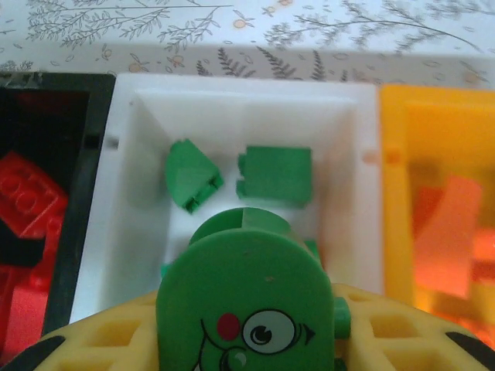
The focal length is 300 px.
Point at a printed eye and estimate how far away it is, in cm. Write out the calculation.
Position in the image: (268, 331)
Edge pixels: (243, 331), (295, 331)
Apparent size = 295 − 243 = 52 px
Real size ≈ 1.1 cm
Distance = focal length × real size ÷ apparent size = 300 × 1.1 ÷ 52 = 6.3 cm
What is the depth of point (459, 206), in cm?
16.3
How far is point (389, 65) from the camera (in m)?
0.224
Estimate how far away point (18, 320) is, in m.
0.145
